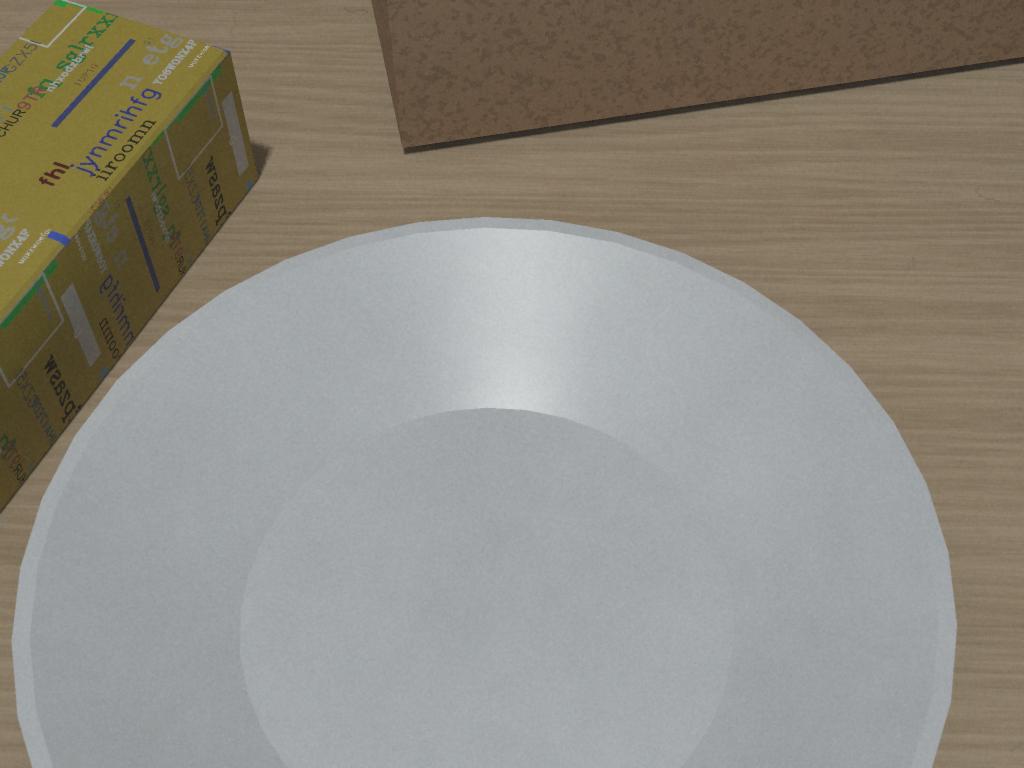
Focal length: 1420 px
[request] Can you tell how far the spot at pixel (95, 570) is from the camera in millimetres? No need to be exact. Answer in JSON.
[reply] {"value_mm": 253}
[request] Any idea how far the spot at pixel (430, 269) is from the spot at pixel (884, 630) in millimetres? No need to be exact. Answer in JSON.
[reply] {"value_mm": 114}
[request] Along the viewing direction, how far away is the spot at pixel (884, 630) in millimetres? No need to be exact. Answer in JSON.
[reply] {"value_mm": 244}
